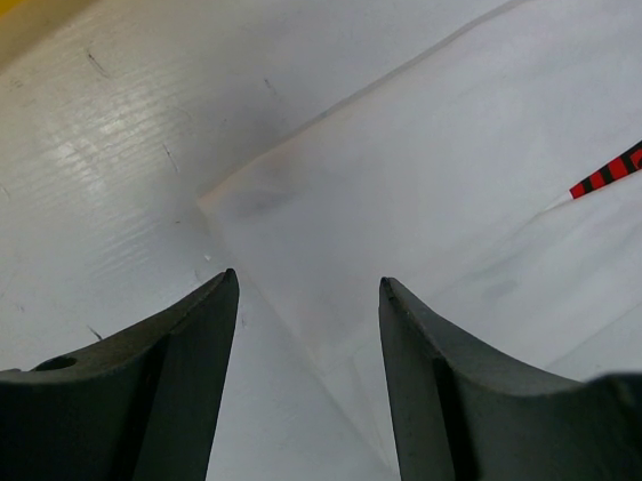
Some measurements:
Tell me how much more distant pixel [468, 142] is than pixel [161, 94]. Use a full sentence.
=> Measured from the camera, pixel [468, 142] sits behind pixel [161, 94] by 5.0 cm.
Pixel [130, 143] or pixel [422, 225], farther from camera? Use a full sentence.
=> Of the pair pixel [130, 143] and pixel [422, 225], the one farther out is pixel [422, 225].
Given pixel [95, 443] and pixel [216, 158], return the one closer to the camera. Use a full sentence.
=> Of pixel [95, 443] and pixel [216, 158], nearest the camera position is pixel [95, 443].
